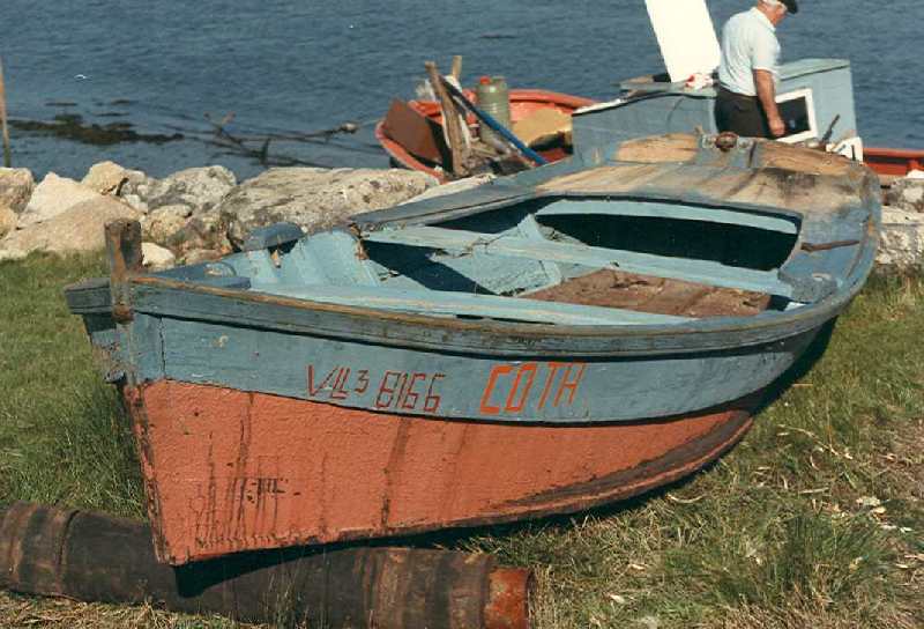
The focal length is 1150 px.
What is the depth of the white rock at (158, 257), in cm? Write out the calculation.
Endpoints: (142, 255), (175, 255)
Actual size ≈ 34.6 cm
Size in pixels = 175 - 142 = 33 px
Distance from the camera = focal length × actual size / size in pixels = 1150 × 34.6 / 33 = 1205.8 cm
